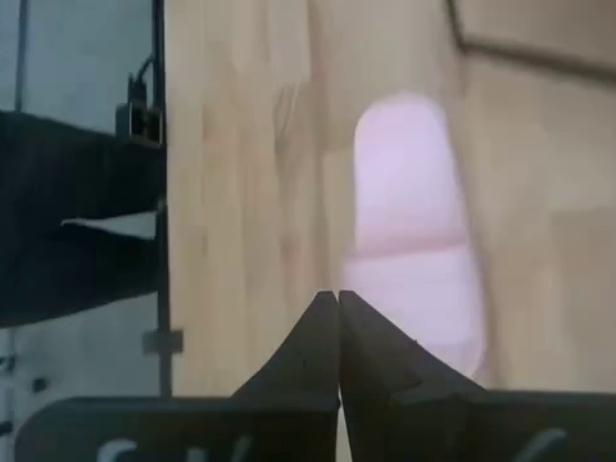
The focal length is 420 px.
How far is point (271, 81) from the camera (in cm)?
44.2
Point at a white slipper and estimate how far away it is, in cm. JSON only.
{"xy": [411, 273], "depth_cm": 29.5}
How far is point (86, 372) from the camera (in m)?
1.783
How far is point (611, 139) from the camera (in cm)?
29.7
